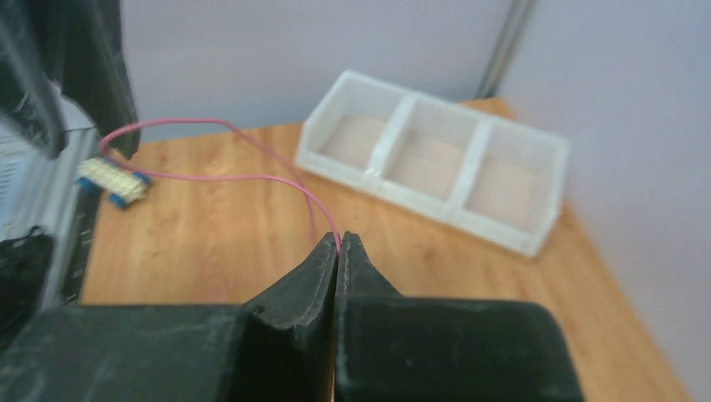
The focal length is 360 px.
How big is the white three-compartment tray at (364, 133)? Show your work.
Actual size ~ 36.6 cm
Edges: (316, 107), (560, 203)
Apparent size = sqrt((560 - 316)**2 + (203 - 107)**2) = 262 px
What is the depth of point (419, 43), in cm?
60.7
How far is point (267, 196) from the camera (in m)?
0.554
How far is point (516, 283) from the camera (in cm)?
48.4
